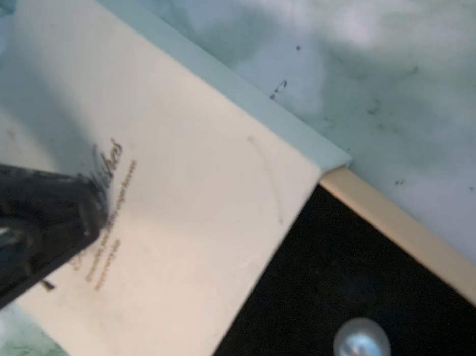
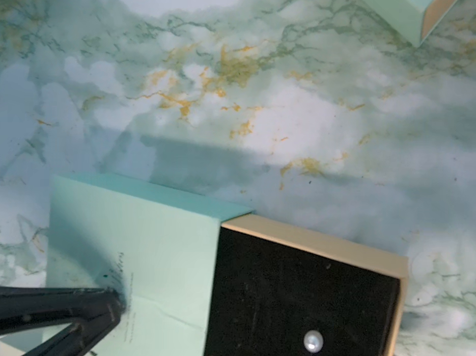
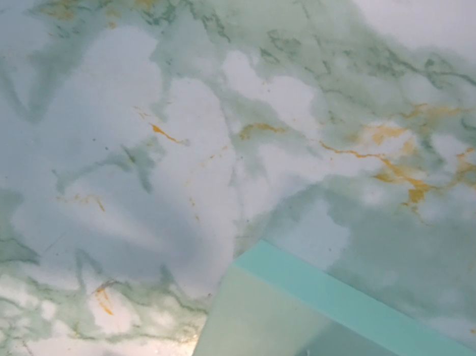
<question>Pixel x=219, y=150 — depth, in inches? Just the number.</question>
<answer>5.5</answer>
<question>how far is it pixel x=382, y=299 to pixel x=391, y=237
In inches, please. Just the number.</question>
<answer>0.9</answer>
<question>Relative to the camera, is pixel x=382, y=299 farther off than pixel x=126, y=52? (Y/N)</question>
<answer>N</answer>
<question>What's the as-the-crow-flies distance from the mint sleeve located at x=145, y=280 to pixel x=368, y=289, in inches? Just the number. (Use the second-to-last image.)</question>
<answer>3.9</answer>
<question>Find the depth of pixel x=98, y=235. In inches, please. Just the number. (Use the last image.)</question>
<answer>6.1</answer>
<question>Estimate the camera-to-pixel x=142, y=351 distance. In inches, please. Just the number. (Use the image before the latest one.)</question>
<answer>6.4</answer>
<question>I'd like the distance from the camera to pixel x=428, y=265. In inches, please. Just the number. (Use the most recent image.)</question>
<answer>4.5</answer>
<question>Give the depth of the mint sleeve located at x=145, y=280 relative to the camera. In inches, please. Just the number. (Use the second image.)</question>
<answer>6.3</answer>
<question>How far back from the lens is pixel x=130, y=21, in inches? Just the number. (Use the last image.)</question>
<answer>5.9</answer>
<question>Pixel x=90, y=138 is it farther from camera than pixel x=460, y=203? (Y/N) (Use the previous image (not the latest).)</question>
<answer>Y</answer>
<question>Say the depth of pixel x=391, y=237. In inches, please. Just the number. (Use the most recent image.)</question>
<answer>4.7</answer>
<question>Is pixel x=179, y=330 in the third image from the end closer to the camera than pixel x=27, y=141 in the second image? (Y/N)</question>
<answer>Y</answer>
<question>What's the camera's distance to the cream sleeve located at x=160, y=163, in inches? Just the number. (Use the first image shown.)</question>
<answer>3.5</answer>
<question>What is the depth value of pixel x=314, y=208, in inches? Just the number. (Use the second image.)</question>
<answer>6.3</answer>
